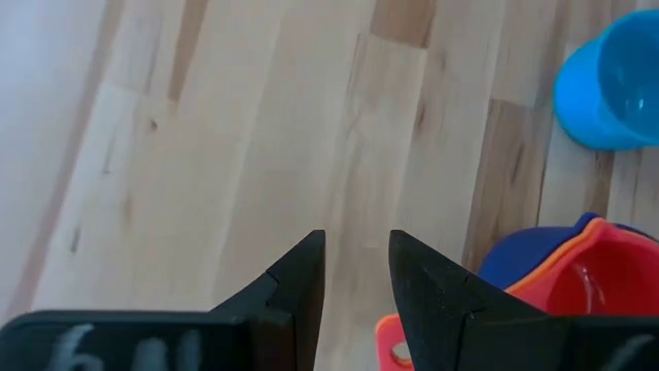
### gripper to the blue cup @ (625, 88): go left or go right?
Right

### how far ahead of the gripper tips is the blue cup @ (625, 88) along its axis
4.6 in

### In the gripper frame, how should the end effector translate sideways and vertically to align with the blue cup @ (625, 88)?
Right 6.7 in / up 1.7 in

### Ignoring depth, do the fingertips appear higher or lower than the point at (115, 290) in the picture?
Higher

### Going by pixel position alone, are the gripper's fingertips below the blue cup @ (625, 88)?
Yes

